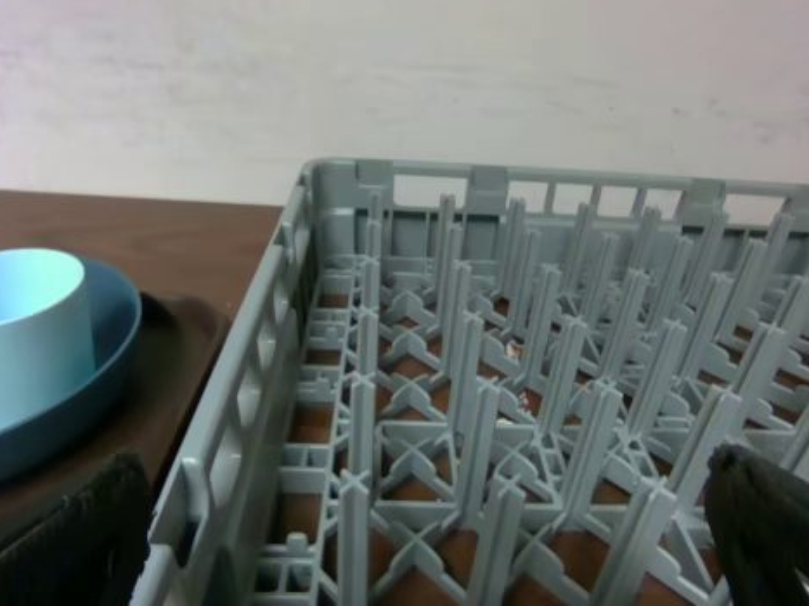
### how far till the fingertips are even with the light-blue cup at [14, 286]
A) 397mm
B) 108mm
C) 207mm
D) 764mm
C)

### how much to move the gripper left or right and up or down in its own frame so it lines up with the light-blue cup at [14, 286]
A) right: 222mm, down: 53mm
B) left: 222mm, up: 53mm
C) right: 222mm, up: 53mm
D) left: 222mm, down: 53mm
D)

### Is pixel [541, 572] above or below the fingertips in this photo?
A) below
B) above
A)

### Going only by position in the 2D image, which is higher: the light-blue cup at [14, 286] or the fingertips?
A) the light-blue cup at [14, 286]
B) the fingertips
A)

